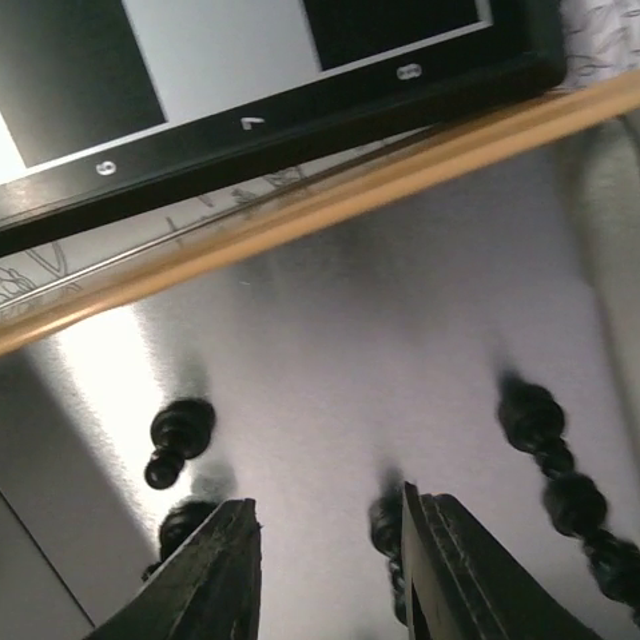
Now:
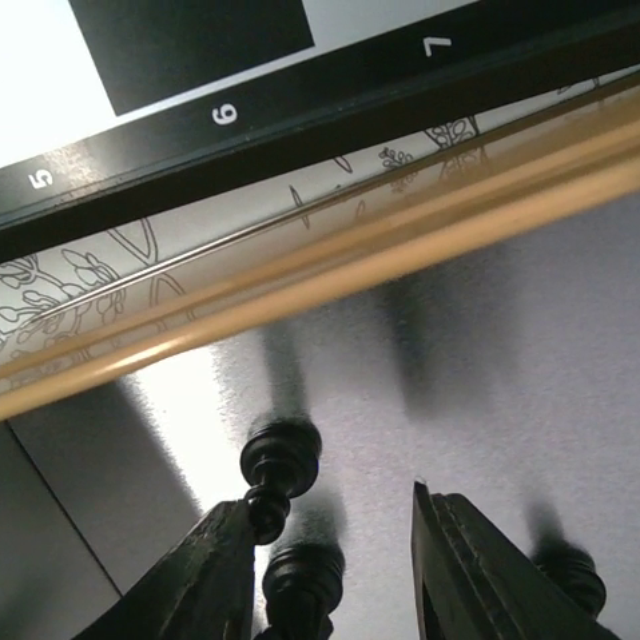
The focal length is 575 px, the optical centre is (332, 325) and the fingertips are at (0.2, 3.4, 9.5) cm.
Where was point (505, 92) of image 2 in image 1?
[317, 149]
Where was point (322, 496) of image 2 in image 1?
[210, 458]
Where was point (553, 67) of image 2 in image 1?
[349, 132]
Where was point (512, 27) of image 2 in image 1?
[307, 109]
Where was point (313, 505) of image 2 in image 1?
[202, 466]
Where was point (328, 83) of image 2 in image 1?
[177, 147]
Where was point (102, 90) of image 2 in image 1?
[15, 150]
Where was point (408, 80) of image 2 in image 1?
[237, 145]
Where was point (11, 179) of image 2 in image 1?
out of view
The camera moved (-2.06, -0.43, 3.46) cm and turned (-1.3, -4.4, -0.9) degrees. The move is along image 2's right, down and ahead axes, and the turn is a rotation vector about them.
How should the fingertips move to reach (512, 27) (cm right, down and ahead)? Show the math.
Match in image 1: (307, 109)
Lens distortion: small
Without the rotation = (307, 109) rotated by (1.3, 4.4, 0.9) degrees = (355, 94)
Shift in x = 355 - 512 = -157 px
Pixels from centre = 355 - 332 = 23 px
Depth = (focal length * move right - pixels from centre * move ahead) / shift = (575 * (-2.06) - 23 * 3.46) / (-157) = (-1184.5 - 79.58) / (-157) = -1264.08 / (-157) = 8.1 cm
Right of the camera = (x - centre x) * depth / focal length = (512 - 332) * 8.1 / 575 = 2.5 cm
Down from the camera = (y - centre y) * depth / focal length = (27 - 325) * 8.1 / 575 = -4.2 cm
Offset = (right, down, depth) - fingertips = (2.5, -4.2, 8.1) - (0.2, 3.4, 9.5) = (2.3, -7.6, -1.4) cm
Between the fingers? no
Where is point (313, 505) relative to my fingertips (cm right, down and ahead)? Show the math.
Match in image 1: (202, 466)
Lens distortion: small
Without the rotation = (202, 466) rotated by (1.3, 4.4, 0.9) degrees = (246, 449)
Shift in x = 246 - 313 = -67 px
Pixels from centre = 246 - 332 = -86 px
Depth = (focal length * move right - pixels from centre * move ahead) / shift = (575 * (-2.06) - (-86) * 3.46) / (-67) = (-1184.5 - (-297.56)) / (-67) = -886.94 / (-67) = 13.2 cm
Right of the camera = (x - centre x) * depth / focal length = (313 - 332) * 13.2 / 575 = -0.4 cm
Down from the camera = (y - centre y) * depth / focal length = (505 - 325) * 13.2 / 575 = 4.1 cm
Offset = (right, down, depth) - fingertips = (-0.4, 4.1, 13.2) - (0.2, 3.4, 9.5) = (-0.6, 0.7, 3.7) cm
Between the fingers? no
